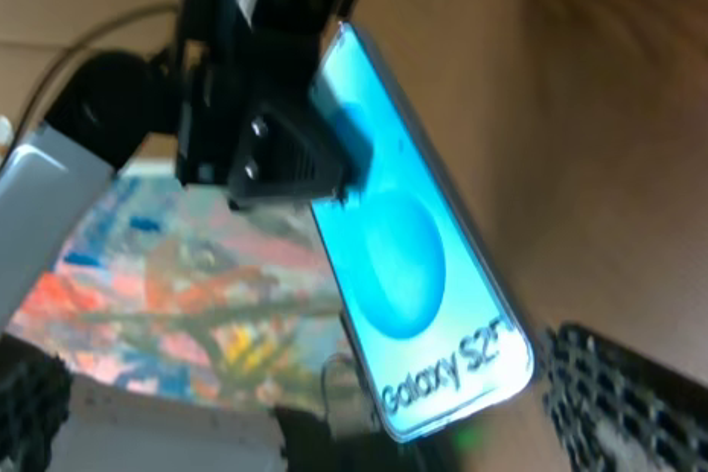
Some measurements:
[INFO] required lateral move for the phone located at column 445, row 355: right
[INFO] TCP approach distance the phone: 4.1 cm
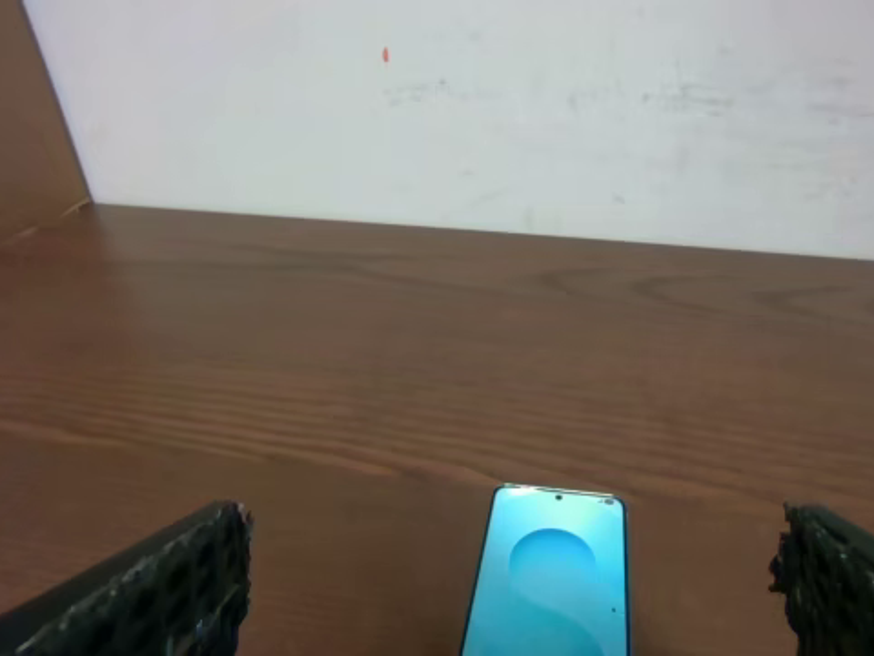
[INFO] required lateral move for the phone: right
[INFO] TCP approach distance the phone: 11.4 cm
